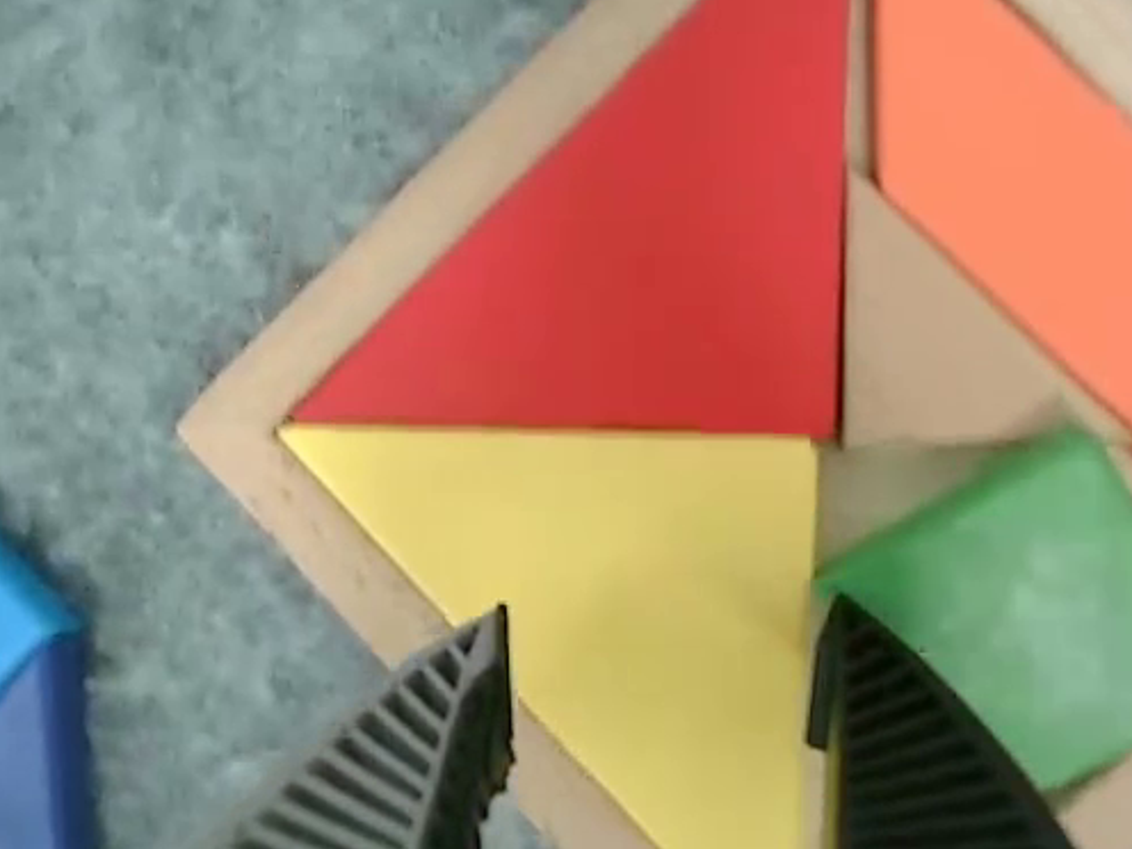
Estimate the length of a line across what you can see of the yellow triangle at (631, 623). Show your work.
True size ≈ 4.9 cm
Opposite edges: (530, 715), (815, 458)
Apparent size = sqrt((815 - 530)^2 + (715 - 458)^2) = 384 px
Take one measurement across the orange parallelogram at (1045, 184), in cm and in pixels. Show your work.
True size ≈ 2.5 cm
Opposite edges: (961, 270), (1120, 110)
Apparent size = sqrt((1120 - 961)^2 + (270 - 110)^2) = 226 px
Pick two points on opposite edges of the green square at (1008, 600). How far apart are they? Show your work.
True size ≈ 3.8 cm
Opposite edges: (943, 493), (1110, 766)
Apparent size = sqrt((1110 - 943)^2 + (766 - 493)^2) = 320 px
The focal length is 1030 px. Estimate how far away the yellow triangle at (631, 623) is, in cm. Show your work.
Depth = focal length * true size / apparent size = 1030 * 4.9 / 384 = 13.1 cm
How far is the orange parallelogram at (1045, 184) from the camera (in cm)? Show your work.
Depth = focal length * true size / apparent size = 1030 * 2.5 / 226 = 11.4 cm
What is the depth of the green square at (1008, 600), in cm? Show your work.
Depth = focal length * true size / apparent size = 1030 * 3.8 / 320 = 12.2 cm
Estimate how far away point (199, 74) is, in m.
0.141
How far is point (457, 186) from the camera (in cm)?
13.1
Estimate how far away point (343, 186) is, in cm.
14.0
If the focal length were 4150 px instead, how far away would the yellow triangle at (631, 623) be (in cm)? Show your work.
Depth = focal length * true size / apparent size = 4150 * 4.9 / 384 = 53.0 cm
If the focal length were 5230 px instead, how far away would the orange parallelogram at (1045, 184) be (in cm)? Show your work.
Depth = focal length * true size / apparent size = 5230 * 2.5 / 226 = 57.9 cm
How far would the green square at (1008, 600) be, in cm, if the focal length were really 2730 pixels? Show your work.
Depth = focal length * true size / apparent size = 2730 * 3.8 / 320 = 32.4 cm
